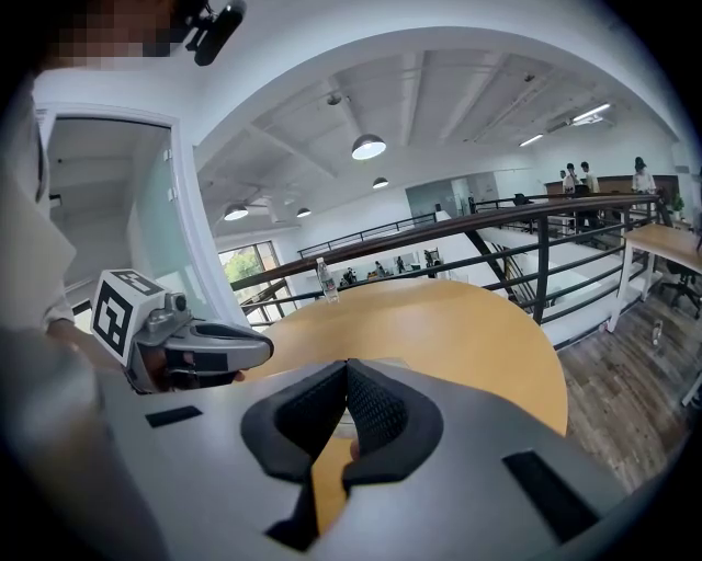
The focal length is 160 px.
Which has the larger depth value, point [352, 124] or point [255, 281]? Point [352, 124].
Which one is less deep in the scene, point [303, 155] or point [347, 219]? Point [303, 155].
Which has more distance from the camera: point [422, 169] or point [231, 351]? Point [422, 169].
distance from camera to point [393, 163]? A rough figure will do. Approx. 5.2 metres.
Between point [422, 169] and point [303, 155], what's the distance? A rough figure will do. Approx. 4.2 metres.
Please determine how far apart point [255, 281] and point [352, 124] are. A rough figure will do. Approx. 4.2 metres.
